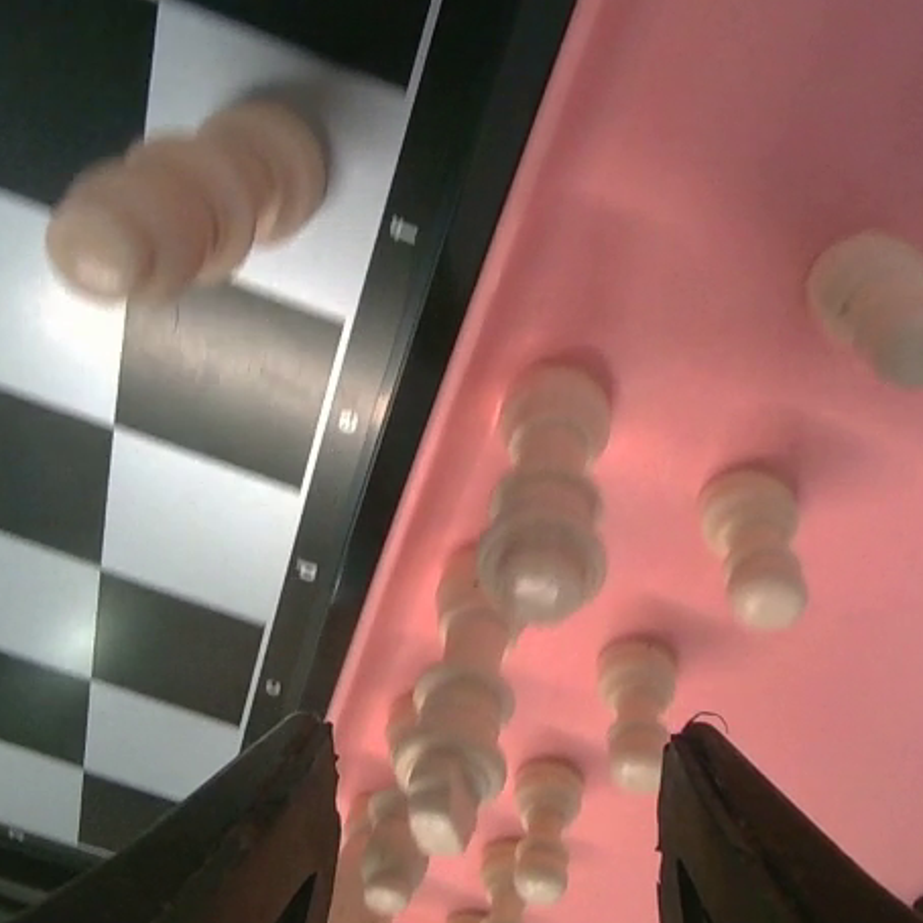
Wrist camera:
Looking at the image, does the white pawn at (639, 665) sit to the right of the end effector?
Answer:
Yes.
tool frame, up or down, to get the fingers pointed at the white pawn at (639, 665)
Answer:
Down.
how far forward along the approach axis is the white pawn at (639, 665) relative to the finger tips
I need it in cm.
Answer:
5.2 centimetres.
